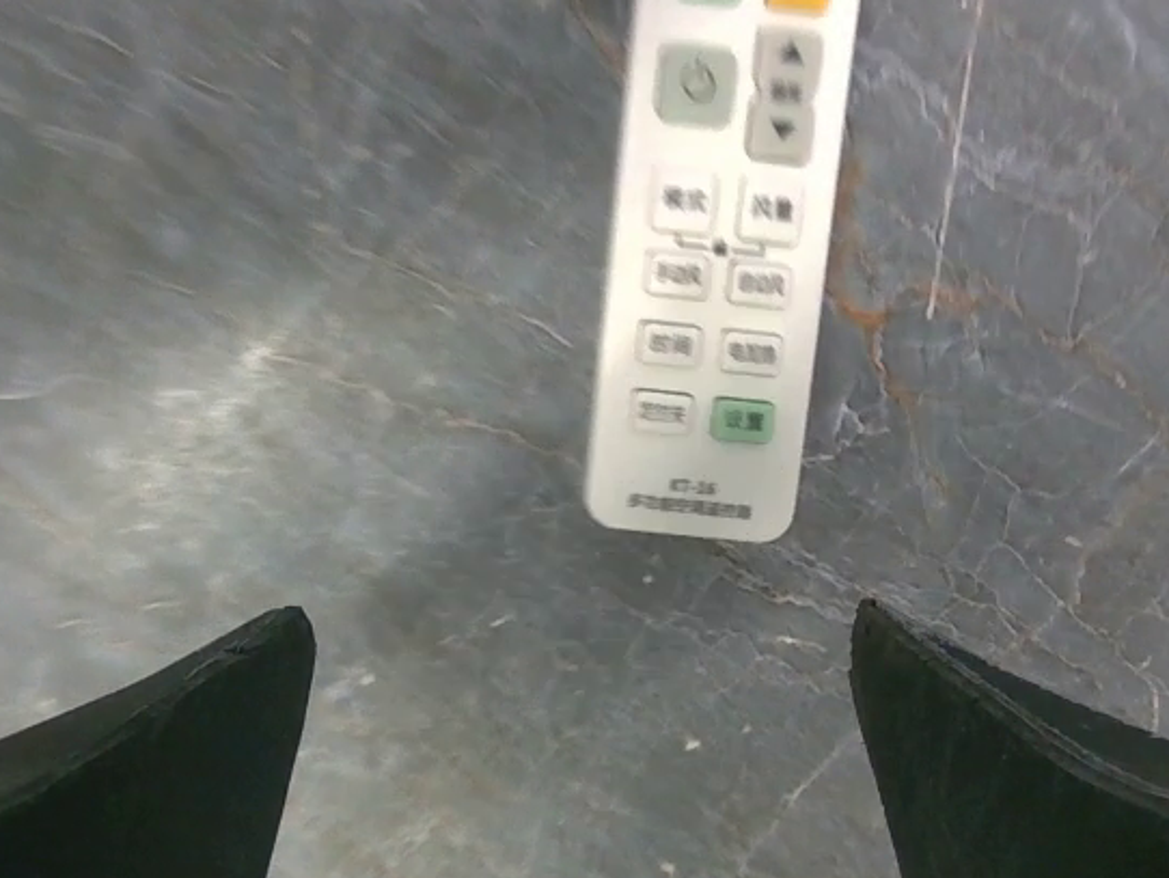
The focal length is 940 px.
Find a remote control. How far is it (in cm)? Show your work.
Position in the image: (740, 63)
Opposite edges: (612, 252), (824, 274)
Apparent span = sqrt((824 - 612)^2 + (274 - 252)^2) = 213 px
True span ≈ 3.5 cm
Depth = focal length * true span / apparent span = 940 * 3.5 / 213 = 15.4 cm
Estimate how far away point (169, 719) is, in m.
0.100
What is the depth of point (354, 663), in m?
0.177
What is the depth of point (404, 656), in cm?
17.7
